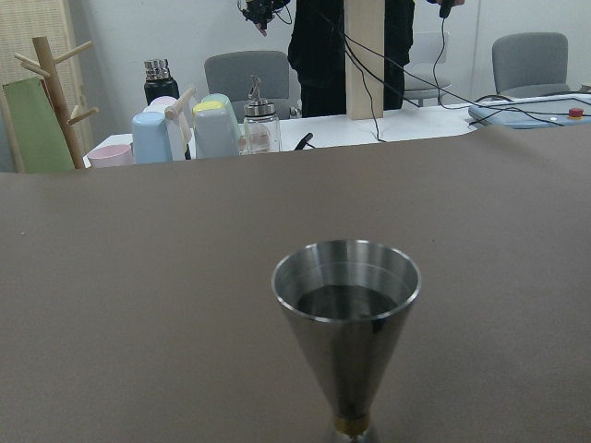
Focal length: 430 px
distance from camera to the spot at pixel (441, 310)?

roughly 30.1 centimetres

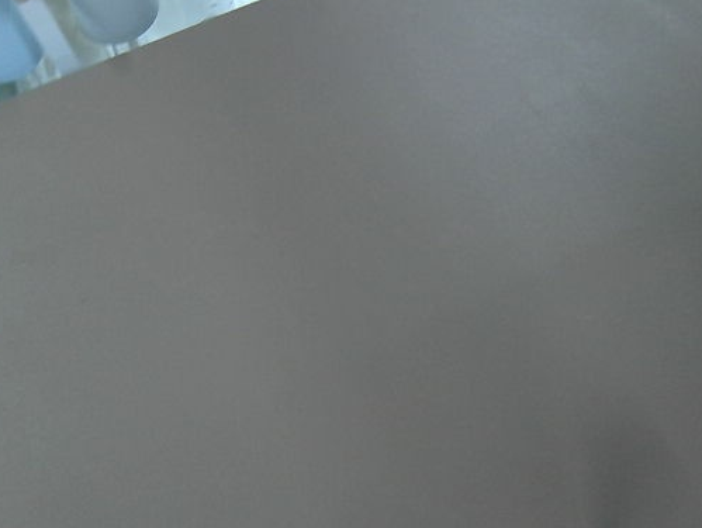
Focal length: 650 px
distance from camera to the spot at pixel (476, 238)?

roughly 48.8 centimetres

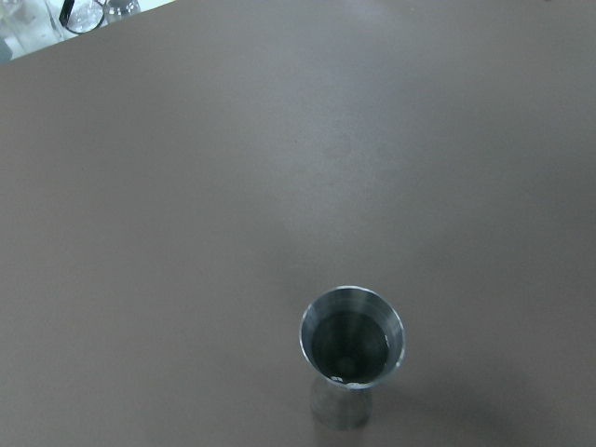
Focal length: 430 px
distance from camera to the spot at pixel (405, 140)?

roughly 42.9 centimetres

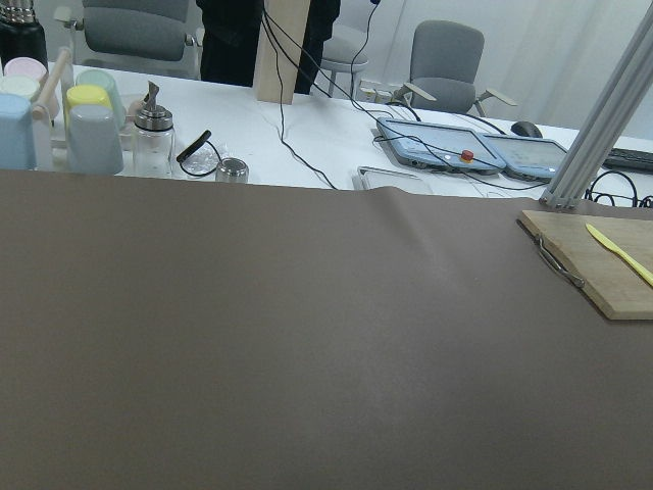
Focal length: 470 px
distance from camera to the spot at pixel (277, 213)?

roughly 65.3 centimetres

